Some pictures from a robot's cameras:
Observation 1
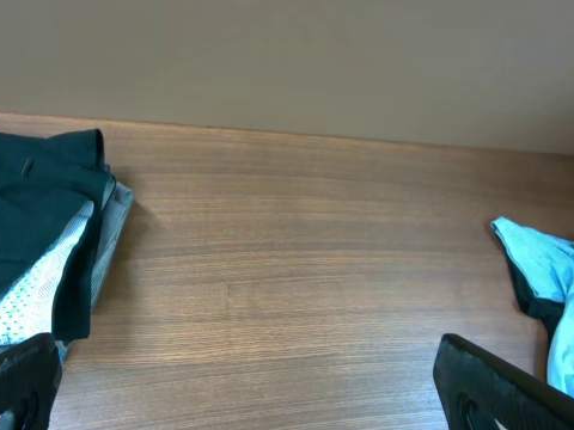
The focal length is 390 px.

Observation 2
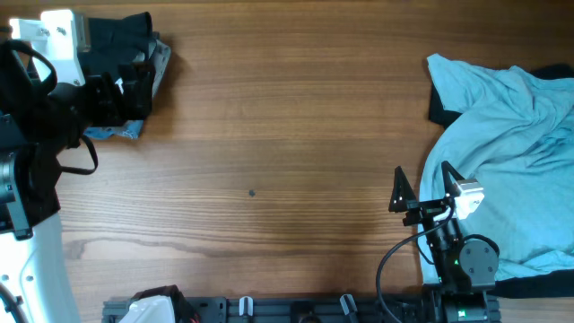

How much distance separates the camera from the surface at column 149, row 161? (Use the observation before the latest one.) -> 0.588 m
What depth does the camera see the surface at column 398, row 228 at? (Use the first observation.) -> 0.666 m
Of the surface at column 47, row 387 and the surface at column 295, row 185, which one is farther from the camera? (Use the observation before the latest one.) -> the surface at column 295, row 185
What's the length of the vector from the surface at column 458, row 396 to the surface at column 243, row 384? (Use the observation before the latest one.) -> 0.430 m
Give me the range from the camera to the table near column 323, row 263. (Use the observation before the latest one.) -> 0.590 m
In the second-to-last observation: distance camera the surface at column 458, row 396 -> 0.089 m
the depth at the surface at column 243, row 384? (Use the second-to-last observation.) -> 0.473 m
